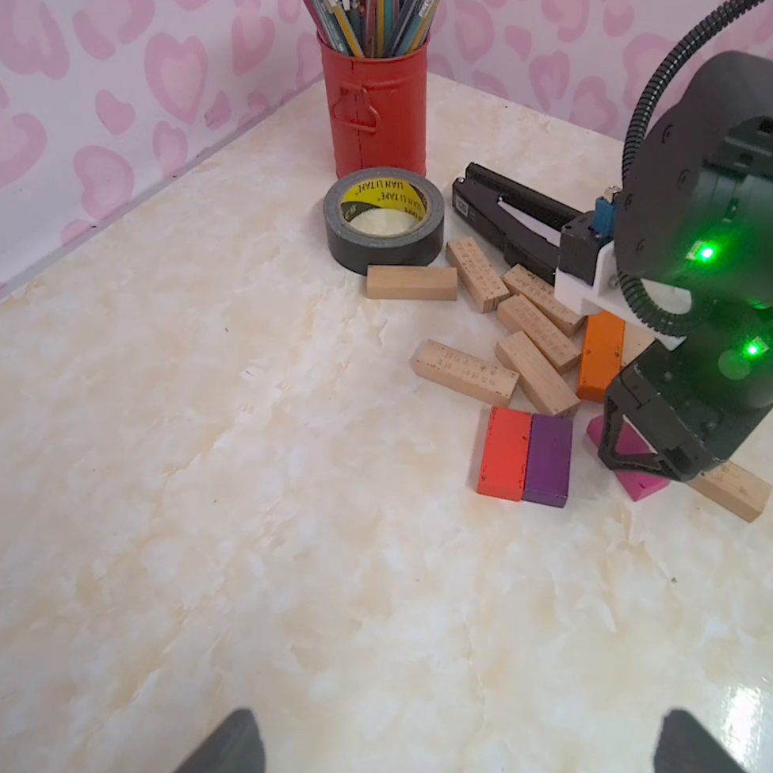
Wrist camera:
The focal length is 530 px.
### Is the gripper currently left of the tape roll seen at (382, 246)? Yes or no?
no

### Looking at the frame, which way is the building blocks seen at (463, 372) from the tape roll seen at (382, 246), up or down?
down

